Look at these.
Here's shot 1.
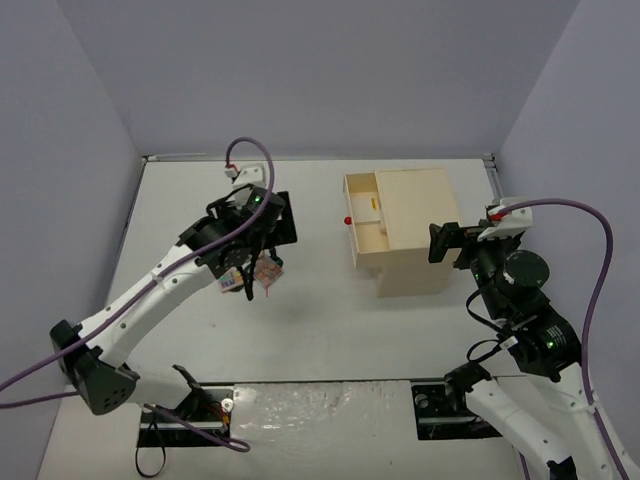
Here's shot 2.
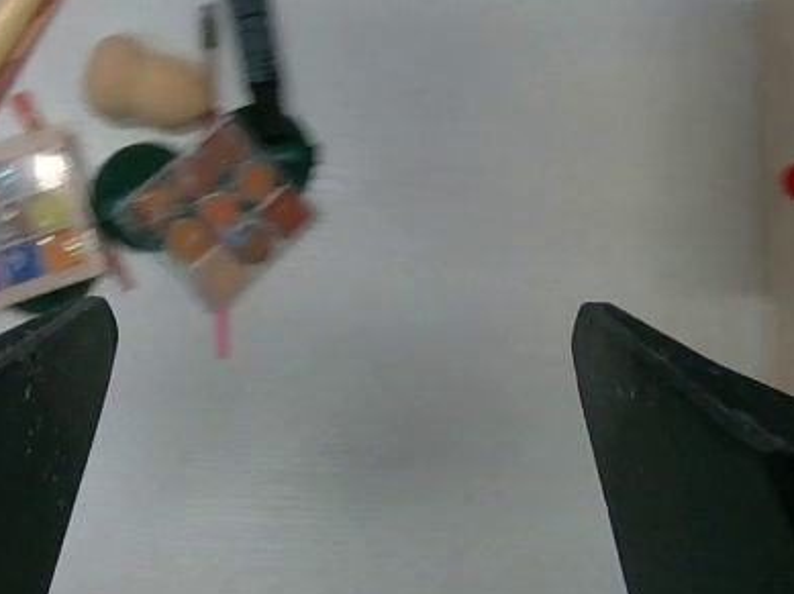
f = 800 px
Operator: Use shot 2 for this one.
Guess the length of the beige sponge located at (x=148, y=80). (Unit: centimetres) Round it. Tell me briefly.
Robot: My estimate is 6cm.
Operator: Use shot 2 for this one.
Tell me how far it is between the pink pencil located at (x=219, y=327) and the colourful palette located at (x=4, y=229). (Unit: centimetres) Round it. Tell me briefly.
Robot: Approximately 11cm.
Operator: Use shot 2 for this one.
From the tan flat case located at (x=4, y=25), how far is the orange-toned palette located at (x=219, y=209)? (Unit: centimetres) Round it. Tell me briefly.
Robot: That's roughly 13cm.
